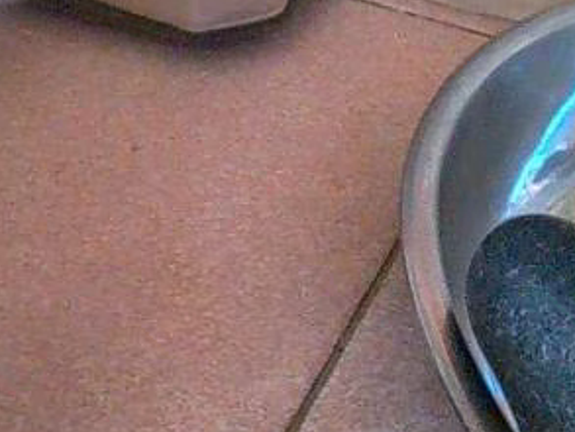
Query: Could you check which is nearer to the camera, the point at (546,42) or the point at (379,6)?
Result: the point at (546,42)
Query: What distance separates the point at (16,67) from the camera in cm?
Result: 19.6 cm
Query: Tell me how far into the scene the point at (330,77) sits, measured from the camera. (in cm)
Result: 20.0 cm
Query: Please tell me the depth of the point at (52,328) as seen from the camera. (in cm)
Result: 14.4 cm
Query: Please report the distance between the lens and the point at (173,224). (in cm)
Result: 16.3 cm
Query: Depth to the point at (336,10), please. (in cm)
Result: 22.0 cm
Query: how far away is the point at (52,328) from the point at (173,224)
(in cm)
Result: 3.4 cm
